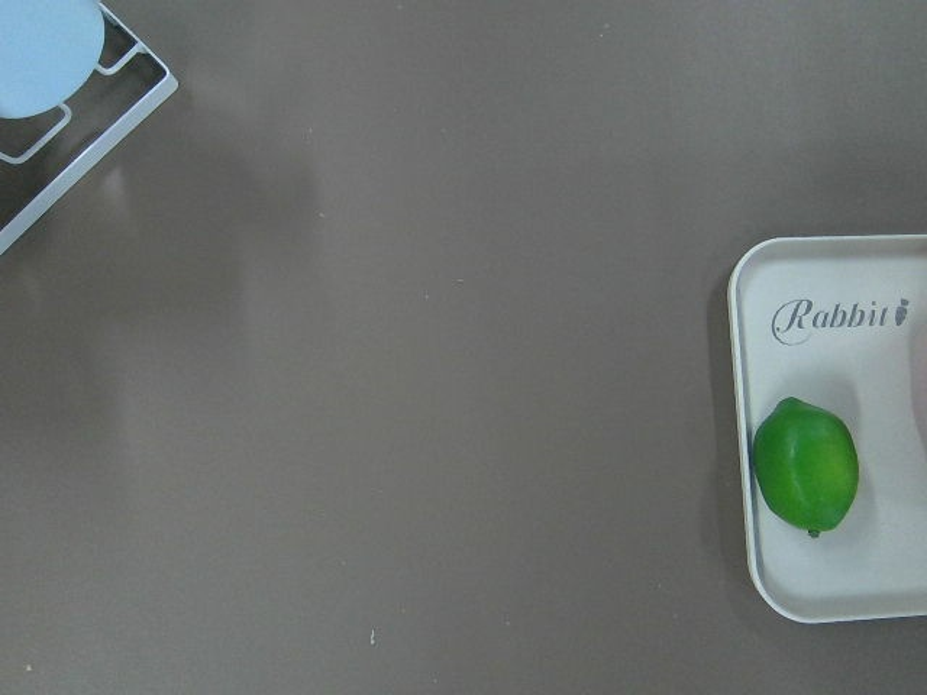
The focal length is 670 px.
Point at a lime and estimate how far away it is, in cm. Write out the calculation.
Pixel: (806, 465)
Opposite edges: (777, 516), (833, 414)
Size in pixels = sqrt((833 - 777)^2 + (516 - 414)^2) = 116 px
Physical size ≈ 6.2 cm
Depth = focal length * physical size / size in pixels = 670 * 6.2 / 116 = 35.8 cm
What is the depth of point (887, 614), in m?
0.385
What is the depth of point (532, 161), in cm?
40.6
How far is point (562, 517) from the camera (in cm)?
38.6
